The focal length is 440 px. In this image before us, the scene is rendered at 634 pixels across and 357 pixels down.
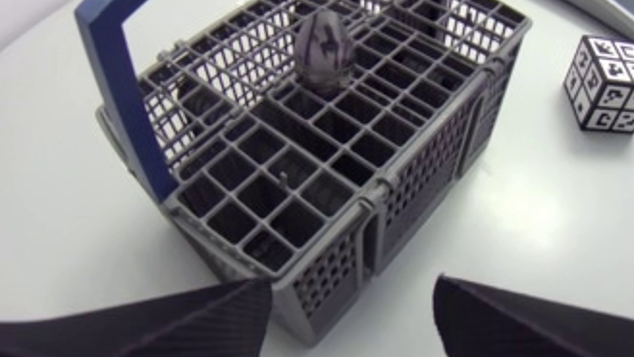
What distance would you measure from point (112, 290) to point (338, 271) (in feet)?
0.608

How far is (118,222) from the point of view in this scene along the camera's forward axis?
12.46 inches

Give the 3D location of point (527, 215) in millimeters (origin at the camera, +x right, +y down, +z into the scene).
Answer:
(150, 27, 288)

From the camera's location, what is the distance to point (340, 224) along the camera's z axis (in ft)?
0.542

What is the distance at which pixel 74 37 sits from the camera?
477 mm

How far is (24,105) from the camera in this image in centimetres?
41.5

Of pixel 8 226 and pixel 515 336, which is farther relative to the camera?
pixel 8 226

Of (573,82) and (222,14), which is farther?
(222,14)

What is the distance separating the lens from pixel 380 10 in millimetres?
239

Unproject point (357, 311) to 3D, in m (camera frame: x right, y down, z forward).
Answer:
(0.024, 0.083, 0.263)

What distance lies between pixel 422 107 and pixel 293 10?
0.110m

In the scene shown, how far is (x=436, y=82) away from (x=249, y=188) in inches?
4.25

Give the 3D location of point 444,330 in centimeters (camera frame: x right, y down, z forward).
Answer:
(3.1, 3.8, 10.1)

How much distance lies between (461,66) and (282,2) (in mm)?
124

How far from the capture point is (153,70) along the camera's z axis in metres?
0.226

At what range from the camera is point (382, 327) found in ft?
0.841

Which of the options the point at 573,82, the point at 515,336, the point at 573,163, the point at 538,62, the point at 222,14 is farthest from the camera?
the point at 222,14

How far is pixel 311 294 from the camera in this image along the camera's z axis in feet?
0.611

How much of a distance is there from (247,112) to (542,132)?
0.840ft

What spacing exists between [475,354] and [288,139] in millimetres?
127

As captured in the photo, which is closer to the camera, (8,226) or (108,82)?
(108,82)

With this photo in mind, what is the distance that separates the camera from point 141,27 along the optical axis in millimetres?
466

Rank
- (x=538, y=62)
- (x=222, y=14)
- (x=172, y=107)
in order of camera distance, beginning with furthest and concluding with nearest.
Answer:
(x=222, y=14) > (x=538, y=62) > (x=172, y=107)
